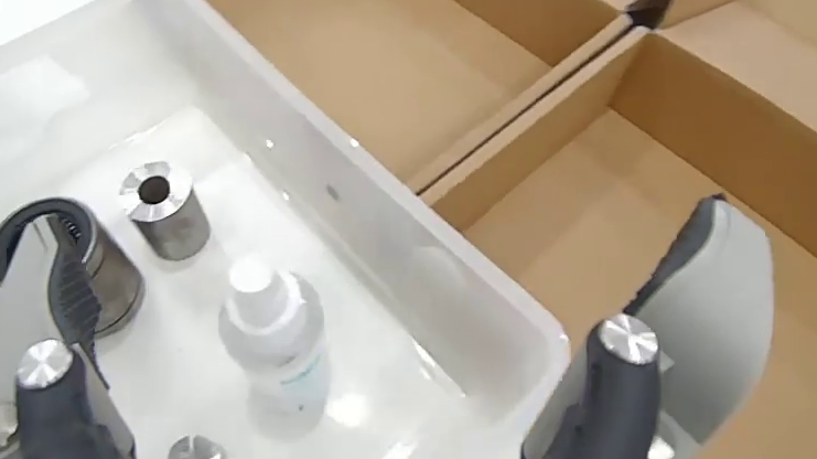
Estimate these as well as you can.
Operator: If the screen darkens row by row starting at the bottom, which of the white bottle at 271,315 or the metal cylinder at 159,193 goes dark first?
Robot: the white bottle
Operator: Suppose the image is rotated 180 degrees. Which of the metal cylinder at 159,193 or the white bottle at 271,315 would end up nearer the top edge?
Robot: the white bottle
